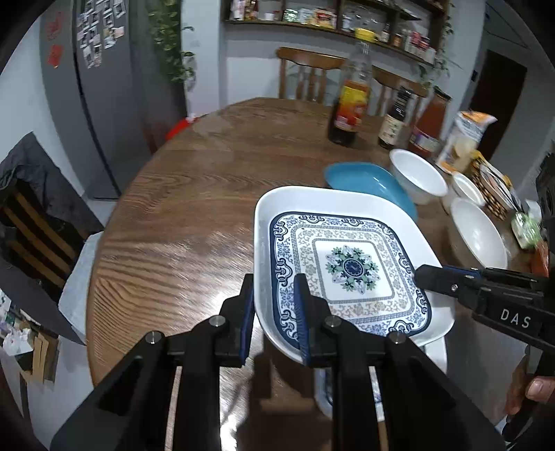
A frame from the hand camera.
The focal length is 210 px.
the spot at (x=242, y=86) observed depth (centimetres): 120.0
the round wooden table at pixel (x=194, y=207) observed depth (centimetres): 26.2
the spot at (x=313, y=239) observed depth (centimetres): 16.1
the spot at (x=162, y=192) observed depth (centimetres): 27.4
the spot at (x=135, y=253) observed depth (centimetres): 21.0
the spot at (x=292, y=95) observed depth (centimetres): 113.4
